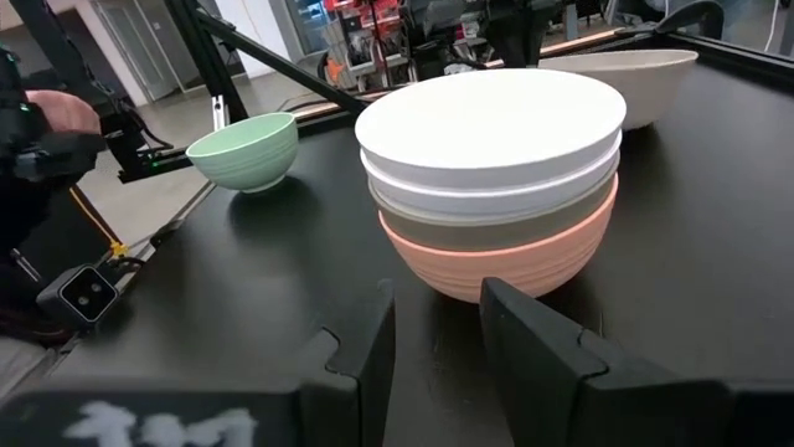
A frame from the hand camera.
Scanning this image right to left, as in Arabic, would you reach the salmon-orange bowl located at column 536, row 266 before or after the centre?
a) after
b) before
b)
Does dragging the salmon-orange bowl located at column 536, row 266 rightward take it away from the middle of the image?
a) yes
b) no
a)
